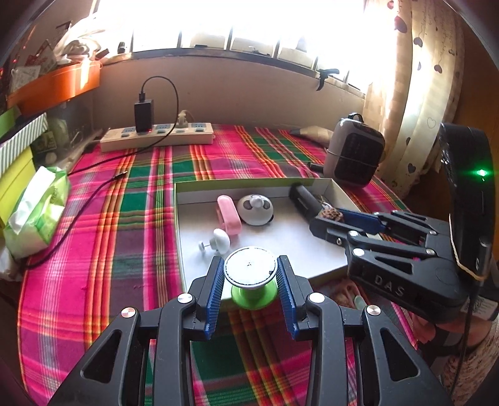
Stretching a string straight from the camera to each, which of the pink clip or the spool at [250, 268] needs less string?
The spool
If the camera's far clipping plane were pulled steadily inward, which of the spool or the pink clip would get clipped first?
The pink clip
